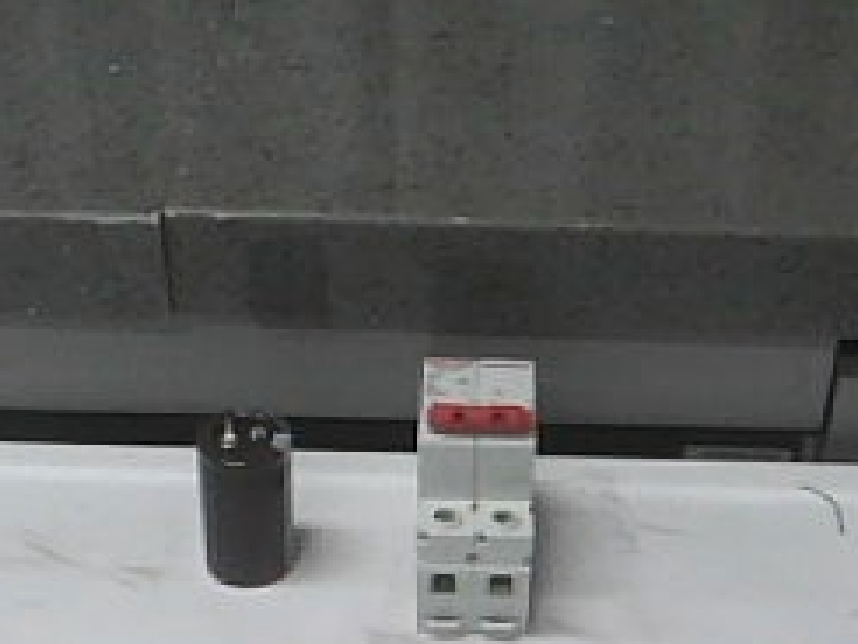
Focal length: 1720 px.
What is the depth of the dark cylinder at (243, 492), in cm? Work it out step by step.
Actual size ≈ 5.7 cm
Edges: (243, 414), (243, 586)
Size in pixels = 586 − 414 = 172 px
Depth = focal length × actual size ÷ size in pixels = 1720 × 5.7 ÷ 172 = 57.0 cm
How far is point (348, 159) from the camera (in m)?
0.59
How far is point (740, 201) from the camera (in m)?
0.56
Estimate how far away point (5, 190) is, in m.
0.57
